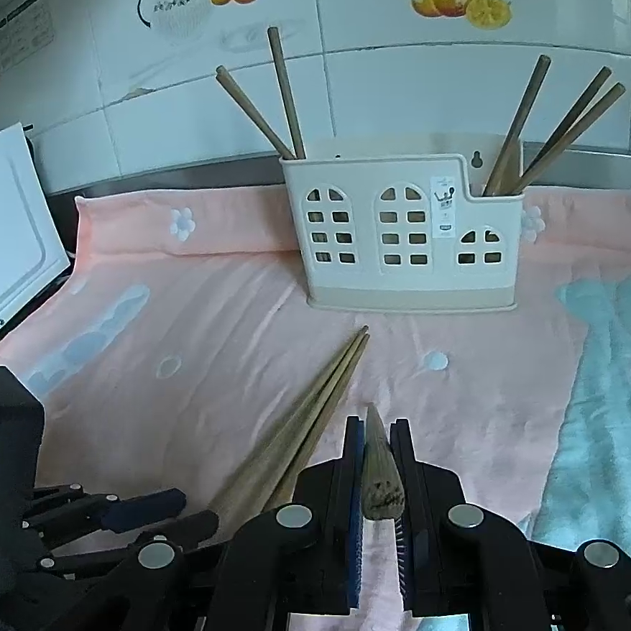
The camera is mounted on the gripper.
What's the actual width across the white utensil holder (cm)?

18.7 cm

